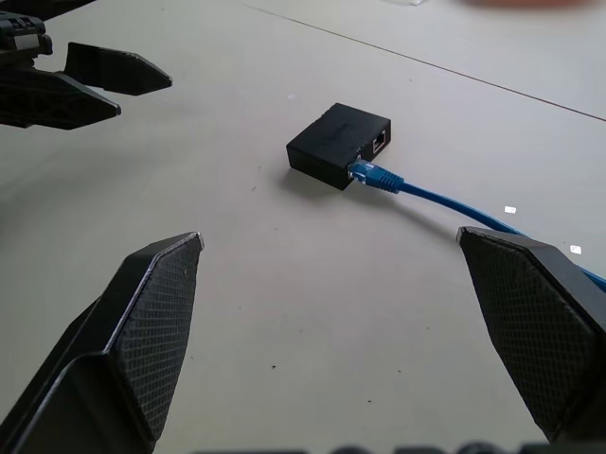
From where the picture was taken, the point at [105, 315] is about 6.2 centimetres away.
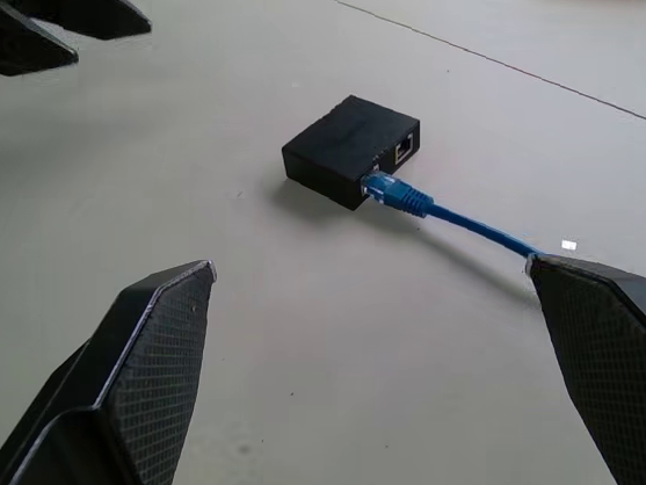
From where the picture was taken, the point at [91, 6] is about 25.9 centimetres away.
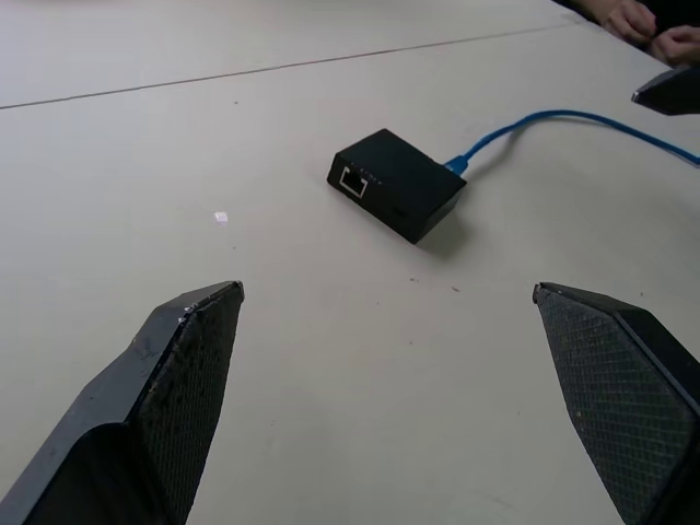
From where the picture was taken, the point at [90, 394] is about 6.1 centimetres away.
